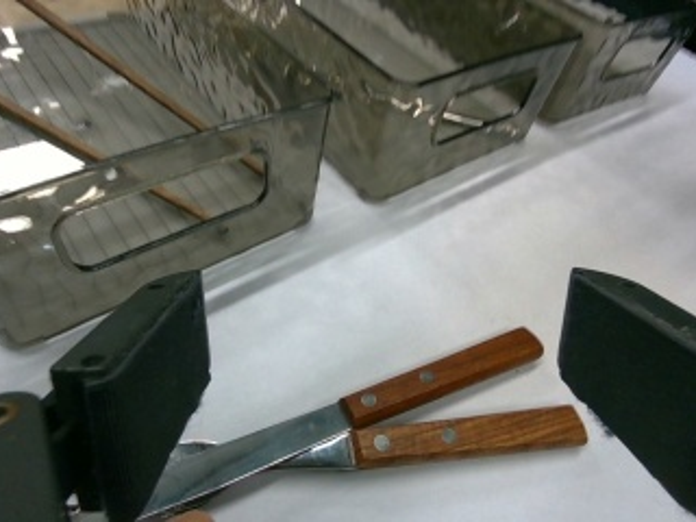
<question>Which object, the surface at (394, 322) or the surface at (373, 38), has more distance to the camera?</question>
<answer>surface at (373, 38)</answer>
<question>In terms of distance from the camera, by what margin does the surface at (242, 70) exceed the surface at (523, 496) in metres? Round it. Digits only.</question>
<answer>0.07</answer>
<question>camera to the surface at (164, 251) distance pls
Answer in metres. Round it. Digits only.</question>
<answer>0.20</answer>
